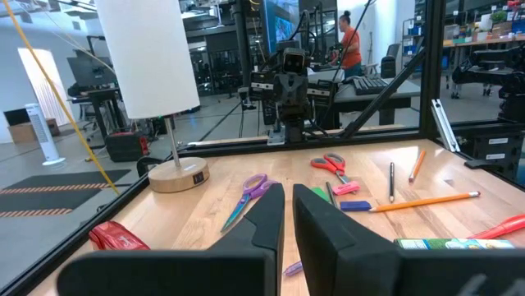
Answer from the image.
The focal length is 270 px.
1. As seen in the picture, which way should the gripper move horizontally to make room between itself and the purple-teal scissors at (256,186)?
right
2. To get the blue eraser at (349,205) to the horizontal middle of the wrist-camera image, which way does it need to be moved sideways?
left
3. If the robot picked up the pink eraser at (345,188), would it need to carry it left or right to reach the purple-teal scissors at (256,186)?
left
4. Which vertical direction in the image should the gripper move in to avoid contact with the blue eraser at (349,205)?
up
